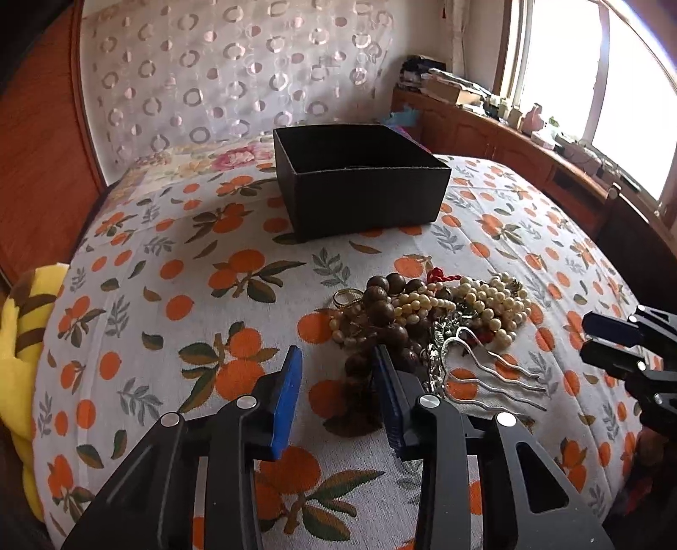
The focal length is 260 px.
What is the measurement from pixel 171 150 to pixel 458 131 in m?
1.70

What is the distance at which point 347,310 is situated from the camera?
150 mm

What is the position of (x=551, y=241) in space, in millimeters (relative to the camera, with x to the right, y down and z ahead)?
(259, -56, 235)

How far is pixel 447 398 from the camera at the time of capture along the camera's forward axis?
12.2 cm

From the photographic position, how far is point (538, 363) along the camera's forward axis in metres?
0.14

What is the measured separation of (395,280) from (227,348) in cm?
10.6

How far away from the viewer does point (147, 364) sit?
0.12 m

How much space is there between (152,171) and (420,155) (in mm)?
1147

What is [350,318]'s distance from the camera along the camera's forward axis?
14.4cm

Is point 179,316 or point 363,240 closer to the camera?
point 179,316

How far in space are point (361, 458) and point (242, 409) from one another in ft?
0.22

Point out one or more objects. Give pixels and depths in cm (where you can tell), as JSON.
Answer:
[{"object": "gold ring", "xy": [345, 298]}, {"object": "cluttered wooden cabinet", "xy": [529, 144], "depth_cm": 91.9}, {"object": "yellow striped plush", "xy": [21, 339]}, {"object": "open black box", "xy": [360, 178], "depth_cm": 16.6}, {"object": "silver hair comb", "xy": [487, 372], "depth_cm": 13.2}]

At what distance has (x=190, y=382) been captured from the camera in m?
0.12

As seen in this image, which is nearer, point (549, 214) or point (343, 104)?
point (549, 214)

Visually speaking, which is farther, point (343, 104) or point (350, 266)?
point (343, 104)

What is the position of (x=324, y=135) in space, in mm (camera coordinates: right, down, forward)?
(-15, -164, 245)

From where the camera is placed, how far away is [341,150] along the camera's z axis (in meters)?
0.26

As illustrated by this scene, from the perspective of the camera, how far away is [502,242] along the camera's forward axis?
0.22m
